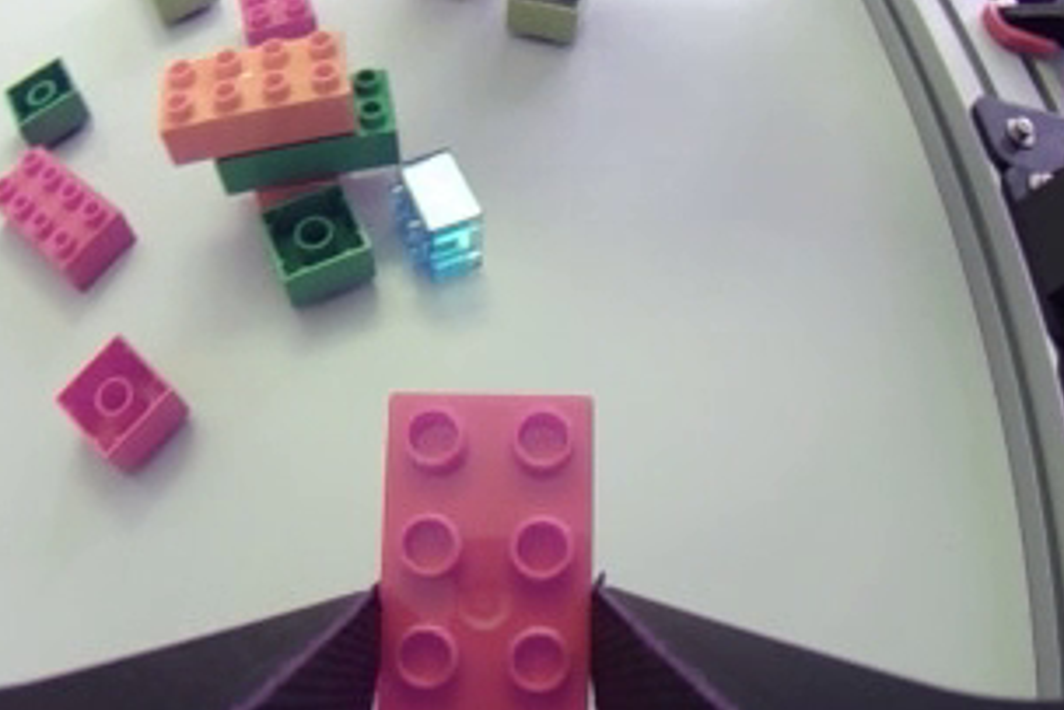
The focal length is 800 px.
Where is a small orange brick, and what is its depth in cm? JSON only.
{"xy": [246, 96], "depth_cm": 23.3}
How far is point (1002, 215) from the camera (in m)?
0.26
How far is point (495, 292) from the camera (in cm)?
27.7
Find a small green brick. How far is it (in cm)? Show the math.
Position in the image: (323, 253)
Endpoints: (274, 263), (359, 230)
Apparent size = √((359 - 274)² + (263 - 230)²) = 91 px
Physical size ≈ 3.2 cm
Depth = focal length × physical size / apparent size = 800 × 3.2 / 91 = 28.1 cm
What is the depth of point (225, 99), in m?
0.23
